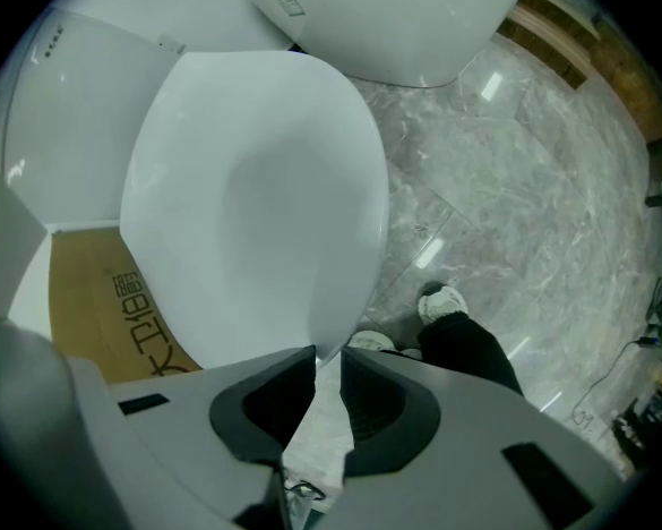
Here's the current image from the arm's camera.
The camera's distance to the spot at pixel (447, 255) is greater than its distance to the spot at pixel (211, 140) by 30.1 centimeters.
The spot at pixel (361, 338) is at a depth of 49.4 centimeters.
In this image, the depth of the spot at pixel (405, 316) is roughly 48.3 centimeters.
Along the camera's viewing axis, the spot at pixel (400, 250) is 46.7 centimeters out.
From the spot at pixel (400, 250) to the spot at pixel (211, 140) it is 47.1 centimeters.
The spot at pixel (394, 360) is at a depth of 8.5 centimeters.
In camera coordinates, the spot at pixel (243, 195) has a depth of 13.0 centimeters.
